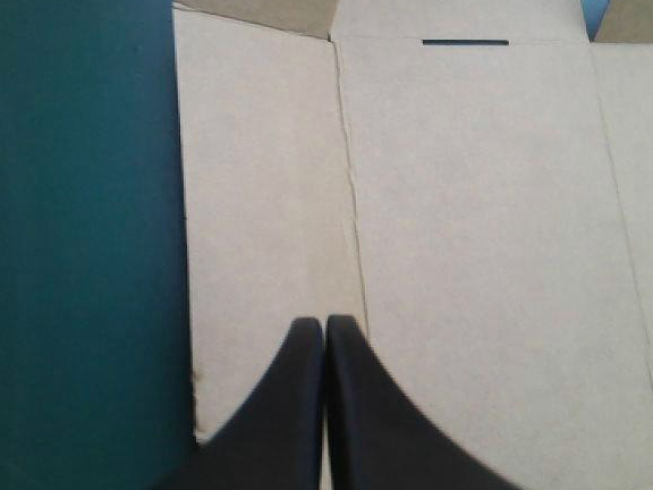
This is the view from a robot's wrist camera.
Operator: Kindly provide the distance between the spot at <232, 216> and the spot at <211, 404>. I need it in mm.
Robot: about 99 millimeters
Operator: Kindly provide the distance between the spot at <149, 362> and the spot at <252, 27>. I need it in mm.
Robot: about 195 millimeters
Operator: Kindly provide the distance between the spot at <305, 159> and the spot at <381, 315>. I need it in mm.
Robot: about 99 millimeters
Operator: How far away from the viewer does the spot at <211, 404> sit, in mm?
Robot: about 294 millimeters
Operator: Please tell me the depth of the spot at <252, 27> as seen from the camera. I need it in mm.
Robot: about 321 millimeters
